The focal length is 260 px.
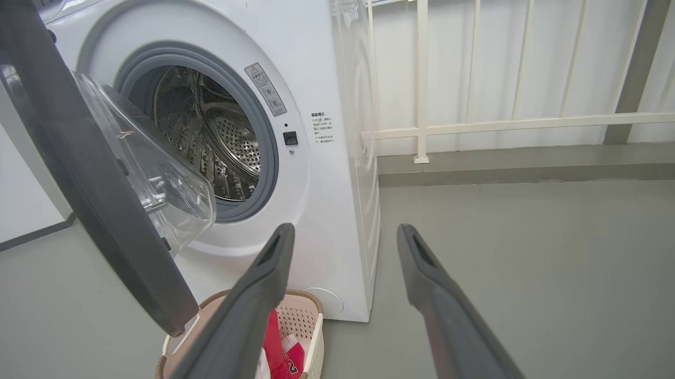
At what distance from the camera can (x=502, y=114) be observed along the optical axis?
1.119 metres

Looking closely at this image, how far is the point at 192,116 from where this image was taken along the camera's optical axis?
2.314 feet

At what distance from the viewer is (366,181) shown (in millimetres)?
557

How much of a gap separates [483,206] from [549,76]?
630mm

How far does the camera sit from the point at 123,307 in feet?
2.487

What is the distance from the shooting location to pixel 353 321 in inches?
23.43

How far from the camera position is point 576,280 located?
0.592 m

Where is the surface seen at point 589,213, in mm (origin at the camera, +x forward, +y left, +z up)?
(797, -820, -91)

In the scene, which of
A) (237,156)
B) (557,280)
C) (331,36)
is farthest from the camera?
(237,156)

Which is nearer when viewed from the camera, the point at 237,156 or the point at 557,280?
the point at 557,280

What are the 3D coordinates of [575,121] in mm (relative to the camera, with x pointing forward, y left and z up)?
(1035, -999, 266)

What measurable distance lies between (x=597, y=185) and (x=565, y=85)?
0.427 metres

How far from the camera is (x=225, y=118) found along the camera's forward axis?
2.417 ft

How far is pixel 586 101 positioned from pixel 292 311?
4.587 feet

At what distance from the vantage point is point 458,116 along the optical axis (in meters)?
1.156

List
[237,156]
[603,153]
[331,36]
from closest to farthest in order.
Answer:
[331,36]
[237,156]
[603,153]

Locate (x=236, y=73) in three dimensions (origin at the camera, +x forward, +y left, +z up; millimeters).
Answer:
(396, 152, 172)

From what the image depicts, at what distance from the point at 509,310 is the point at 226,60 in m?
0.744

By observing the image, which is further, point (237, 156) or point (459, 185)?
point (459, 185)

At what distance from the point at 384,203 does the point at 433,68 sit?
614 millimetres

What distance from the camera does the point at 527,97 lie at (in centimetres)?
107.5

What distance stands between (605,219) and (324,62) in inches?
38.51

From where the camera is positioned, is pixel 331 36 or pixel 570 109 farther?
pixel 570 109
